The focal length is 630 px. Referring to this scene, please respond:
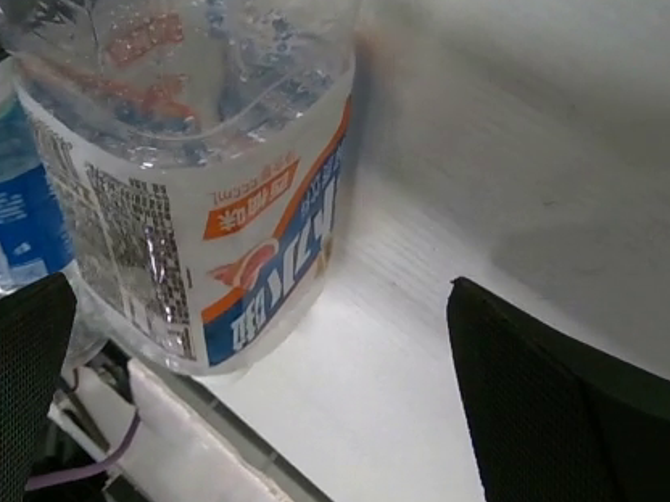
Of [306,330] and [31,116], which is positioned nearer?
[31,116]

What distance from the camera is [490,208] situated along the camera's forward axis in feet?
0.503

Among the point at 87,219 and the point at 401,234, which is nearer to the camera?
the point at 87,219

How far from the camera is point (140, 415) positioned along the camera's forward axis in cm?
51.8

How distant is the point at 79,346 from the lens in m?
0.463

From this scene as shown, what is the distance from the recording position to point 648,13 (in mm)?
106

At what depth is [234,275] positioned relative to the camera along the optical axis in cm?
14.5

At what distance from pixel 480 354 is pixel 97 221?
89mm

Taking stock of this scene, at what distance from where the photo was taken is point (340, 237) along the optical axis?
0.198 meters

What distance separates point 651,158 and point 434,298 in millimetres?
80

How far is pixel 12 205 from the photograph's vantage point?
0.251 metres

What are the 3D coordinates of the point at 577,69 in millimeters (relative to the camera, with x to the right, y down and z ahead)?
(45, -34, 119)

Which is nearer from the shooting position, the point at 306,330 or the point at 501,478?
the point at 501,478

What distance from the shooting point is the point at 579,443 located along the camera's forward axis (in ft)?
0.289

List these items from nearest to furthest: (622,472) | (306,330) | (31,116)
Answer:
(622,472) < (31,116) < (306,330)

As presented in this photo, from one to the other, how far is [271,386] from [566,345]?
224 millimetres

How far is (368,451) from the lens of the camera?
0.287 metres

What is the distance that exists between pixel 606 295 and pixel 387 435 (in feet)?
0.456

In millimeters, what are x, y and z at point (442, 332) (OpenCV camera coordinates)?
(32, 24, 196)

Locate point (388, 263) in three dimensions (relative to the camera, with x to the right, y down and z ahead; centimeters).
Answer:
(1.6, 0.3, 19.1)

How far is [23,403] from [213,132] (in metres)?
0.064

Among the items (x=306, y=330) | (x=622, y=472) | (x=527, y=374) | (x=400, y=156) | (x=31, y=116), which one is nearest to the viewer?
(x=622, y=472)
